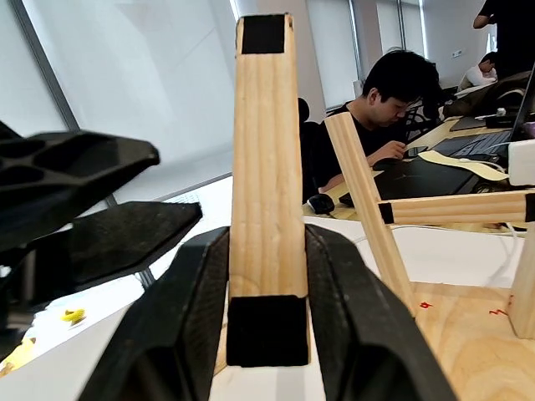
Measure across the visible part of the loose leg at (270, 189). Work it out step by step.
True size ≈ 2.7 cm
Opposite edges: (233, 191), (301, 189)
Apparent size = √((301 − 233)² + (191 − 189)²) = 68 px
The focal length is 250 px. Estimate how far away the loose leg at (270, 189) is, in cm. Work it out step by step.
Distance from the camera = focal length × true size / apparent size = 250 × 2.7 / 68 = 9.9 cm
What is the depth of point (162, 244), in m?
0.084
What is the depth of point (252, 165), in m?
0.105
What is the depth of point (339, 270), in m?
0.065
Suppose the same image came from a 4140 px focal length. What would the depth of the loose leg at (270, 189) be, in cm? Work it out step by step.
Distance from the camera = focal length × true size / apparent size = 4140 × 2.7 / 68 = 164.4 cm
